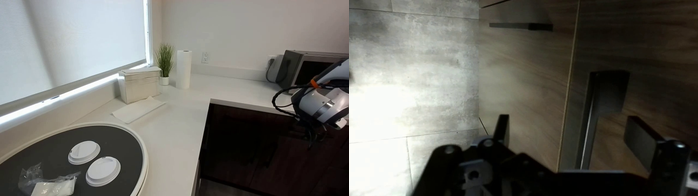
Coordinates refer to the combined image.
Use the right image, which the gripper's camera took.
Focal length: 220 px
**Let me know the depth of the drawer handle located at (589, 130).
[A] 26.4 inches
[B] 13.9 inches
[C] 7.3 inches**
C

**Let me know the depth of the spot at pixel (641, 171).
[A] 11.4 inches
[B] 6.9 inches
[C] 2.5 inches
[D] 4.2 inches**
B

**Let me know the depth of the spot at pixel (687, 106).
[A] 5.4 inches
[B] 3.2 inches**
A

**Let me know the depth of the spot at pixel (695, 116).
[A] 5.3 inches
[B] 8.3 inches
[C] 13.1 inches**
A

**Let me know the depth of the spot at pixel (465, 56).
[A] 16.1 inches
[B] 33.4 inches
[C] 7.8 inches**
B

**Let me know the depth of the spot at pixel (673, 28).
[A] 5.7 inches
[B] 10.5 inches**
A

